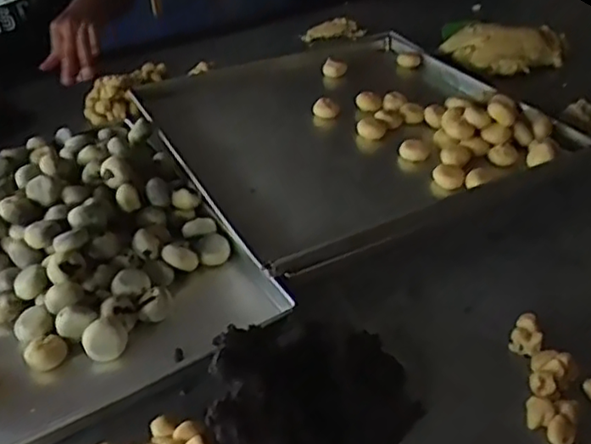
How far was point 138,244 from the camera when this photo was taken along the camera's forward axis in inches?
29.94

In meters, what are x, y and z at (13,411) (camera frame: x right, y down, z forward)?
(-0.270, 0.181, 0.628)

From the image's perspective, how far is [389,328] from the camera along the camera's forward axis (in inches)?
27.65

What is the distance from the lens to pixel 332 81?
3.684 ft

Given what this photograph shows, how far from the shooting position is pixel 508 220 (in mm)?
912

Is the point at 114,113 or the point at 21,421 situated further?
the point at 114,113

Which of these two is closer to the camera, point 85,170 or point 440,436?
point 440,436

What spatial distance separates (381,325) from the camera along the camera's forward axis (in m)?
0.709

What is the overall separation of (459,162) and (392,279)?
0.793 ft

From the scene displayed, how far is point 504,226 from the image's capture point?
90.9 centimetres

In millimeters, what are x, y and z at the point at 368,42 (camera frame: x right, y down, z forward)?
(143, -352, 1283)

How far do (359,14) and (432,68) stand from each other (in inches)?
12.89

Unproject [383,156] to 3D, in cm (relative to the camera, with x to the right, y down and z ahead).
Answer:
(12.5, -9.3, 92.8)

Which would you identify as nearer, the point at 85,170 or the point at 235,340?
the point at 235,340

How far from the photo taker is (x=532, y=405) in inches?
23.51

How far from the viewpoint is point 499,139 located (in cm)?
90.8

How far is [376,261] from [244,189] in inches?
8.18

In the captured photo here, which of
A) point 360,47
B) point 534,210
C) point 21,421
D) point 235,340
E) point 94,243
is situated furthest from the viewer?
point 360,47

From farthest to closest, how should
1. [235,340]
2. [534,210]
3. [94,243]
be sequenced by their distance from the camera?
[534,210] → [94,243] → [235,340]

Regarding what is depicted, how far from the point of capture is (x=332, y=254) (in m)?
0.705

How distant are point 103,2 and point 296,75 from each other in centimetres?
45.8

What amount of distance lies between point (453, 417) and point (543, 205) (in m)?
0.427

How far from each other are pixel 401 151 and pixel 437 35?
0.524 meters
